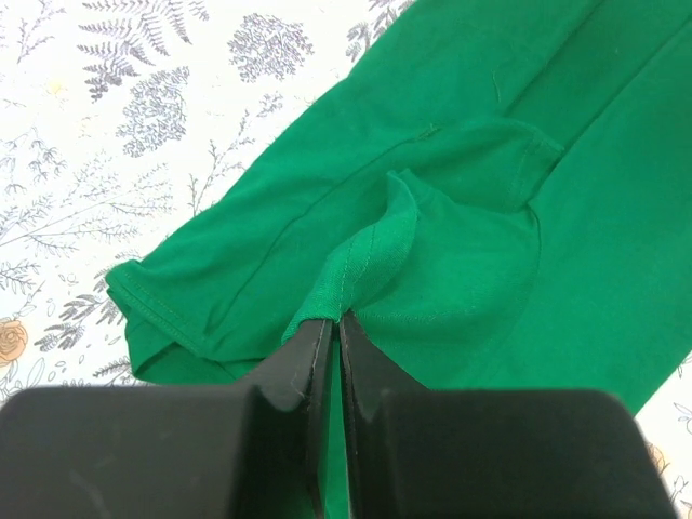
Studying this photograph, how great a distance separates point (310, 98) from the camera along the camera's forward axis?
283 mm

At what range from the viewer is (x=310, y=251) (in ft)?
0.821

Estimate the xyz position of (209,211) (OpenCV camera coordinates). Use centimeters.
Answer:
(-7.9, -3.2, 26.0)

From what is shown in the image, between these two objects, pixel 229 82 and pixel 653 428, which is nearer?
pixel 653 428

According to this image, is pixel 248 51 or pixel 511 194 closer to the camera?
pixel 511 194

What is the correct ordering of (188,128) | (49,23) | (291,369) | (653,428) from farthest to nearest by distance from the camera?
(49,23), (188,128), (653,428), (291,369)

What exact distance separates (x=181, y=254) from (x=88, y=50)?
19.1cm

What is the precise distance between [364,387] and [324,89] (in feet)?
0.819

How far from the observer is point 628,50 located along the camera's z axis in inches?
10.34

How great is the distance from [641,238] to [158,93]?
1.050ft

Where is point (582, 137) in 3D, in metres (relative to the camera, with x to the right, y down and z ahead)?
(0.145, -0.074, 0.248)

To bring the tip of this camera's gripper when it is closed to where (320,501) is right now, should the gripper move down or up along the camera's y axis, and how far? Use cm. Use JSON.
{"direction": "down", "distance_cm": 2.4}

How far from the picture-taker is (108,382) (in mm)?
257

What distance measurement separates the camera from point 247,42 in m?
0.298

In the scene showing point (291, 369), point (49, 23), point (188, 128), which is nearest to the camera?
point (291, 369)

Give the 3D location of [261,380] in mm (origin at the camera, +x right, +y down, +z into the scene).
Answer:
(-15, 22, 82)

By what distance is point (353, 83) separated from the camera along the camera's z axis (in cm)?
27.1

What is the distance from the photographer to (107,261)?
10.77 inches

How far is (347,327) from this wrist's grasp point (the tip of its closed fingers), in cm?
3.2

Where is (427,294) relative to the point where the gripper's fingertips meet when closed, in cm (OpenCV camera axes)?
(4.8, -0.2, 7.2)

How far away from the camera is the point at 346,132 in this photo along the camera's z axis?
26.5 centimetres

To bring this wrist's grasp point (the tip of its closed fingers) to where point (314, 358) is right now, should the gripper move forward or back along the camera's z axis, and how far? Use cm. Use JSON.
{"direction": "back", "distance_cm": 5.5}

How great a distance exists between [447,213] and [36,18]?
1.133 ft

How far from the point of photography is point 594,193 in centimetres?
23.7

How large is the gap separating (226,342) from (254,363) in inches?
0.80

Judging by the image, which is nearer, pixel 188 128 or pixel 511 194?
pixel 511 194

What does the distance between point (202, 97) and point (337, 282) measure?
0.699 feet
